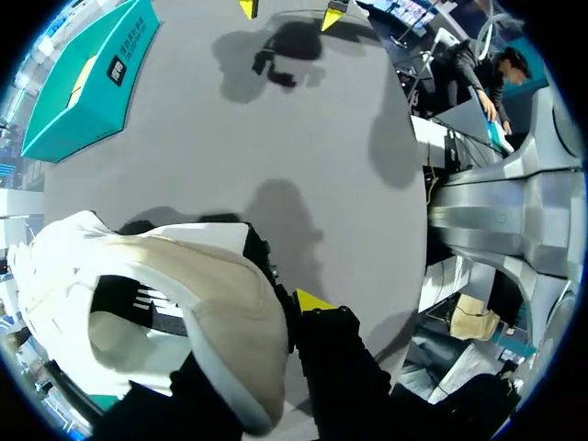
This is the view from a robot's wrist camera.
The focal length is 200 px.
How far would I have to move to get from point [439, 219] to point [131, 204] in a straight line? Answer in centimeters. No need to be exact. approx 88 centimeters
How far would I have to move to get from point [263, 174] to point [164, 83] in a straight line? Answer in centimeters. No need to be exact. approx 28 centimeters
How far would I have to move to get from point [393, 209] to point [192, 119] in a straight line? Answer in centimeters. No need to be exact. approx 40 centimeters
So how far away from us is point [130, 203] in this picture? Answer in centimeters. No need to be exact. Maybe 25 centimeters.
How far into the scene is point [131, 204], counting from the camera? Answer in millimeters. It's 256 millimeters away.
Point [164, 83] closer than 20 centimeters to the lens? No.
